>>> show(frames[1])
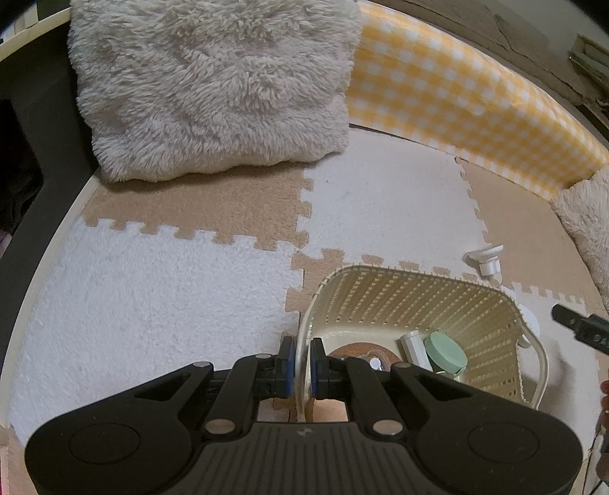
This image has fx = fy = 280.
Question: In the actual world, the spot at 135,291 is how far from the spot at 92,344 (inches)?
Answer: roughly 2.9 inches

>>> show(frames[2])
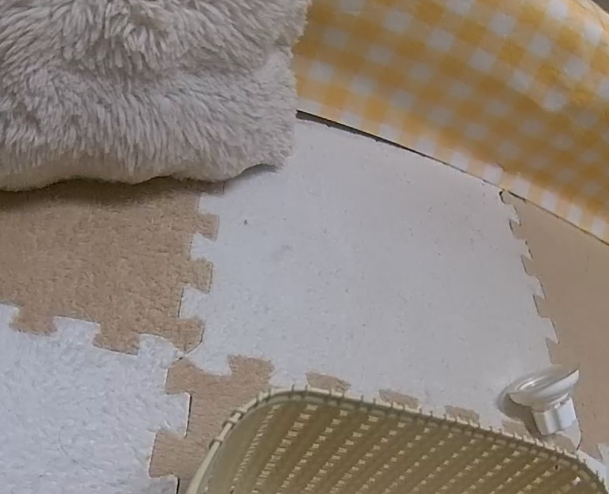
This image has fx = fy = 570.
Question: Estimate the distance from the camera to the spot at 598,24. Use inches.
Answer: The spot at 598,24 sits about 17.2 inches away.

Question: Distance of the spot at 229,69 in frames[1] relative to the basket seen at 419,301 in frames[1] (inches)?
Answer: approx 11.5 inches

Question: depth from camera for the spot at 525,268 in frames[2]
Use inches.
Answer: Somewhere near 19.4 inches.

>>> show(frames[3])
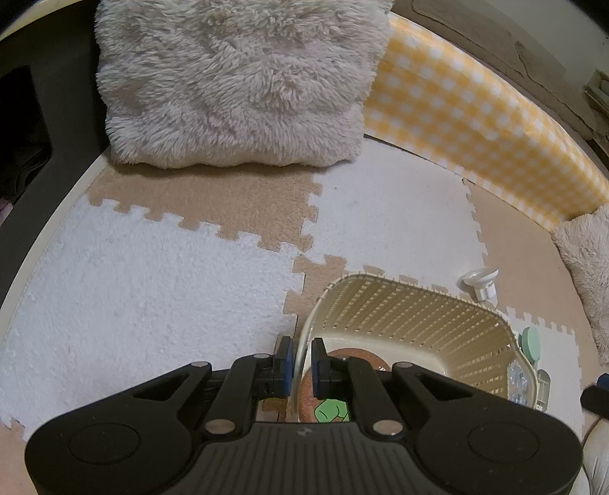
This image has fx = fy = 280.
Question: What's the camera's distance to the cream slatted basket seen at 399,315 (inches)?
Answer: Estimated at 9.2 inches.

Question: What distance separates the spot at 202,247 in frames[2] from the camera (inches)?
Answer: The camera is 14.3 inches from the spot at 202,247 in frames[2].

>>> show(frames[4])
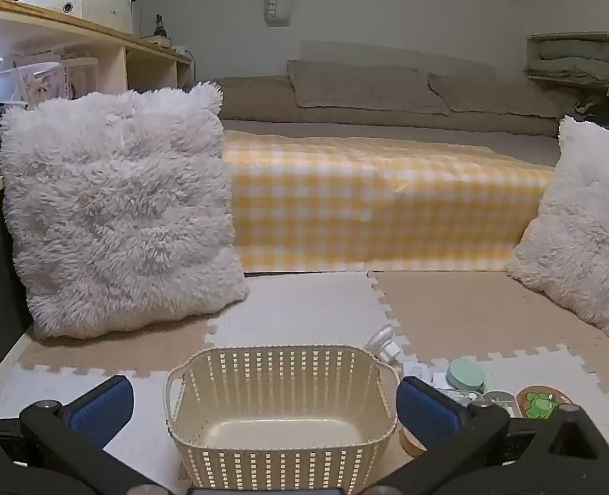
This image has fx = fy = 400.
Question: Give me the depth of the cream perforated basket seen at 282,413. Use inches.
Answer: The depth is 16.5 inches.

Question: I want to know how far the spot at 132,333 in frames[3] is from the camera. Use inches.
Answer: That's 8.8 inches.

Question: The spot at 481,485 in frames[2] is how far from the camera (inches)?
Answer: Close to 9.5 inches.

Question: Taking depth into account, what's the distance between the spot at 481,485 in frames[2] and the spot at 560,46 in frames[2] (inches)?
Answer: Around 15.0 inches, point to point.

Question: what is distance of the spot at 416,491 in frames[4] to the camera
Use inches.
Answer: 2.3 inches from the camera.

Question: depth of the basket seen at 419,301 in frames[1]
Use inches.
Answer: The basket seen at 419,301 in frames[1] sits about 9.0 inches away.

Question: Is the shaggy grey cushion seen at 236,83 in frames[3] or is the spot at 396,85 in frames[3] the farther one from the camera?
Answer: That's the spot at 396,85 in frames[3].

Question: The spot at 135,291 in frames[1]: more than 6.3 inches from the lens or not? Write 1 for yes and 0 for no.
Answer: 1

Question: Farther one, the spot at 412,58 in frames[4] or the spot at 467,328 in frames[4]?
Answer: the spot at 412,58 in frames[4]

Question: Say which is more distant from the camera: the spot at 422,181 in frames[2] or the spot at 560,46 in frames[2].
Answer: The spot at 422,181 in frames[2], by depth.

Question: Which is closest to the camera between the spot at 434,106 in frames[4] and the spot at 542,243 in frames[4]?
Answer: The nearer one is the spot at 542,243 in frames[4].

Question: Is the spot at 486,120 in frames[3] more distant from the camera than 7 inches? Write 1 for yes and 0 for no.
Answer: 1

